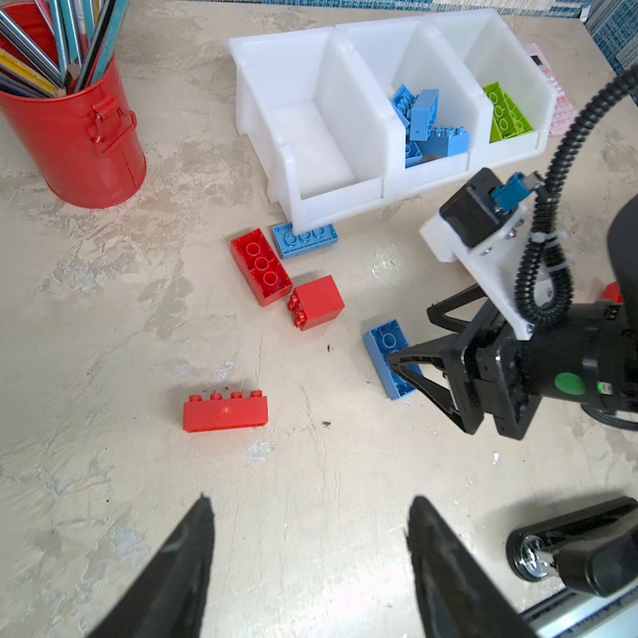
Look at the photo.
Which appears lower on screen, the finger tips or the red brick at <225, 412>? the finger tips
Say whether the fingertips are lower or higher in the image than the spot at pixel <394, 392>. lower
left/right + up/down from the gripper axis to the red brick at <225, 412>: left: 6.3 cm and down: 10.3 cm
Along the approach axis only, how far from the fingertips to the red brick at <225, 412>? 15.2 cm
